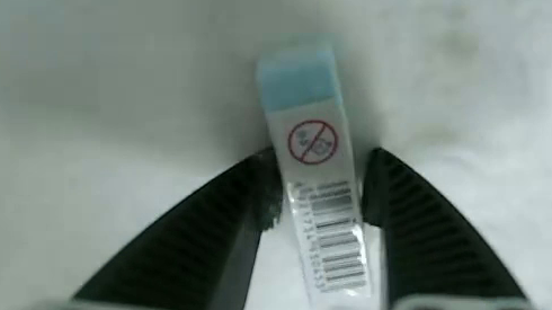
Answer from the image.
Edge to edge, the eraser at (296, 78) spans 17 mm.
